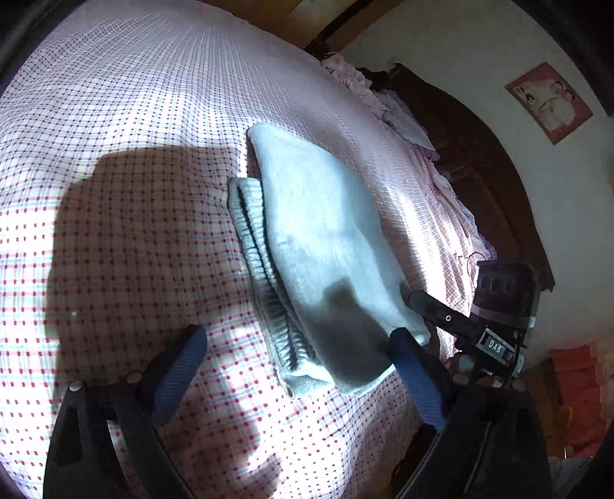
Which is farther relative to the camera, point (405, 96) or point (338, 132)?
point (405, 96)

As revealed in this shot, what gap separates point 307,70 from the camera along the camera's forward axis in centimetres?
60.2

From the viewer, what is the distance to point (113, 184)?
3.76 inches

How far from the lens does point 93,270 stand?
77 millimetres

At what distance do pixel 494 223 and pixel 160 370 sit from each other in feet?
5.522

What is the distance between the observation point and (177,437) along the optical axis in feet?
0.235

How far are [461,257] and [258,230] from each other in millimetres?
850

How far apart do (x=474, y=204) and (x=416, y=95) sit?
1.052m

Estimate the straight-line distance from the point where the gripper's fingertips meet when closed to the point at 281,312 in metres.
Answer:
0.010

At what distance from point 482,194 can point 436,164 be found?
39.1cm

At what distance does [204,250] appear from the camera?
4.78 inches

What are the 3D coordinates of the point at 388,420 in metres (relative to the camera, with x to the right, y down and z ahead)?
(0.080, 0.136, 0.157)

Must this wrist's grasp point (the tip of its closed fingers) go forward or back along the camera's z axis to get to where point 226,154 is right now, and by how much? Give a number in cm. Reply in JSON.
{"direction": "forward", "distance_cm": 3.1}

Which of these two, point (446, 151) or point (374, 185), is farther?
point (446, 151)

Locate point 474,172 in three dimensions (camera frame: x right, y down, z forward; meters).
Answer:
(1.198, -0.603, 1.159)

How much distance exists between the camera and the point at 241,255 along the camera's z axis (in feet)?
0.448

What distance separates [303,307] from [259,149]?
124 mm

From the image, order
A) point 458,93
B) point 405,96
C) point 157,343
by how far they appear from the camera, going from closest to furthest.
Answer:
point 157,343
point 458,93
point 405,96

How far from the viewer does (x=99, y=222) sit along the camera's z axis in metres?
0.085

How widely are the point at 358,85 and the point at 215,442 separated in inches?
64.24

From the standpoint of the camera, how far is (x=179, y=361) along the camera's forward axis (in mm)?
74

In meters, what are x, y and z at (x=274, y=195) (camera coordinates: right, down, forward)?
(-0.014, -0.044, 0.151)

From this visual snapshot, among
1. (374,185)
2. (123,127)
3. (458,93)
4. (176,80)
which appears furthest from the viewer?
(458,93)

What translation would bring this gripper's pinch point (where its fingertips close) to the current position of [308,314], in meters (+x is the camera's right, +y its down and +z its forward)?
(0.007, -0.006, -0.003)

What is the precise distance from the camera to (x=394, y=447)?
0.482ft

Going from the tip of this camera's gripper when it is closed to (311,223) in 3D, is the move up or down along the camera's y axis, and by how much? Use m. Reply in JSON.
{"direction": "up", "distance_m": 0.061}

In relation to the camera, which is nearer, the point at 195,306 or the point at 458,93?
the point at 195,306
